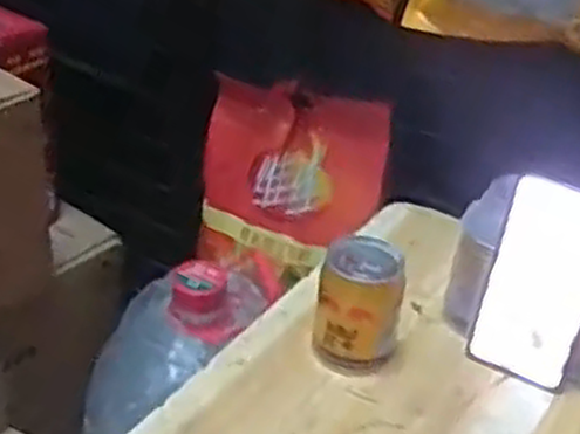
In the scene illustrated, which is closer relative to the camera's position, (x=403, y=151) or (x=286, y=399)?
(x=286, y=399)

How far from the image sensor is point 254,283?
107.1 centimetres

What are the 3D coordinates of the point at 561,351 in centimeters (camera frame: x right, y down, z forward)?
(20.6, 10.2, 71.9)

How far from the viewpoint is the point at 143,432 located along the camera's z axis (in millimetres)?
659

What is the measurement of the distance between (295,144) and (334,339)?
0.369m

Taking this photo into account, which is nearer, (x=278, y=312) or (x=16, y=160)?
(x=278, y=312)

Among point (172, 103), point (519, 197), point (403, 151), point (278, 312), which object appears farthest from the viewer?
point (172, 103)

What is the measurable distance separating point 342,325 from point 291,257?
369 millimetres

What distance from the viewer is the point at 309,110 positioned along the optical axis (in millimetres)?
1020

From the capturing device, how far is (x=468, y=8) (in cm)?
83.0

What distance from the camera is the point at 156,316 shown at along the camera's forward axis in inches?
40.29

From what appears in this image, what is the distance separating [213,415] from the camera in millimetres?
677

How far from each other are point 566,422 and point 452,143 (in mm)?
354

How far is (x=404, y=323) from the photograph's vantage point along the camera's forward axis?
31.16 inches

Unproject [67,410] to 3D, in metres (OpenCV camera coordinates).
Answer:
(-0.301, 0.262, 1.241)

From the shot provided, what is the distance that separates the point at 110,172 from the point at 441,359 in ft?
1.923

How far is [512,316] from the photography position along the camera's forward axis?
2.384 ft

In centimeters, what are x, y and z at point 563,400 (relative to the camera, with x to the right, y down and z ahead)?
(20.8, 14.1, 72.3)

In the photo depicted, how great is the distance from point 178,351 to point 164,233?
0.290m

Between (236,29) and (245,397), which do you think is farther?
(236,29)

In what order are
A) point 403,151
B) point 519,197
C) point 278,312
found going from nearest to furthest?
1. point 519,197
2. point 278,312
3. point 403,151

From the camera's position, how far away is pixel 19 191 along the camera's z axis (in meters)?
1.025

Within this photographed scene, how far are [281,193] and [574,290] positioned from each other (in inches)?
16.75
